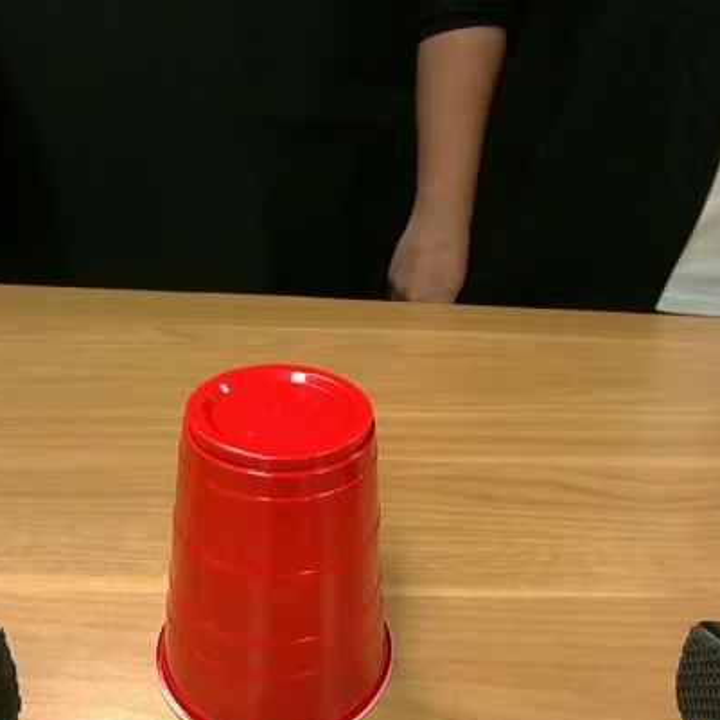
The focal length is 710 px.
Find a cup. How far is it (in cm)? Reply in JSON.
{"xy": [275, 656], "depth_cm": 23.5}
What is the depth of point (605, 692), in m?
0.278
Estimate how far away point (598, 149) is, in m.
0.606
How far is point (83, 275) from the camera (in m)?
0.706
